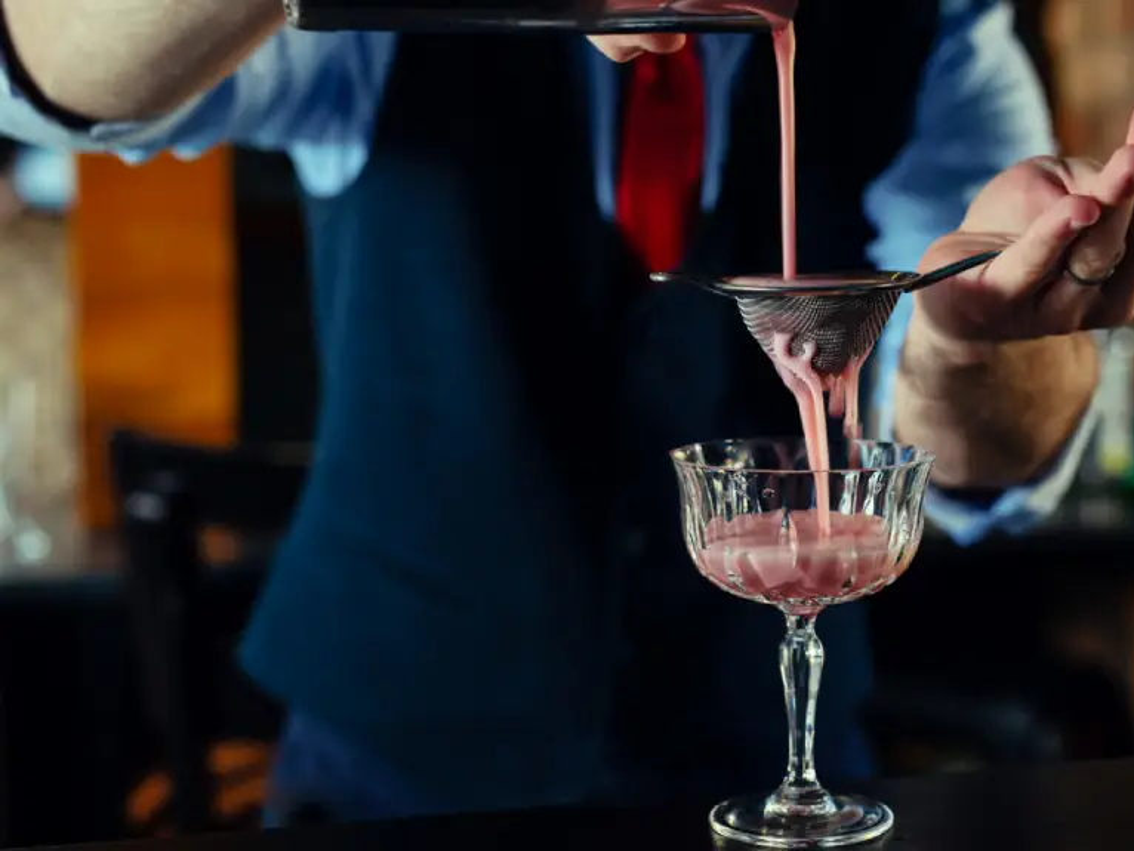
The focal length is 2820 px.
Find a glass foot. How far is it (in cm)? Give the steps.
Position in the image: (803, 826)
Edges: (712, 823), (894, 823)
Size in the image = 894 − 712 = 182 px
True size ≈ 6.7 cm
Depth = focal length × true size / size in the image = 2820 × 6.7 / 182 = 103.8 cm
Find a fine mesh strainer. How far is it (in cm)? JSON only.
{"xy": [835, 307], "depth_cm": 107.1}
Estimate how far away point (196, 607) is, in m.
1.595
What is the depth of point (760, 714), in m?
1.387
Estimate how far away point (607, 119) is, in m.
1.360
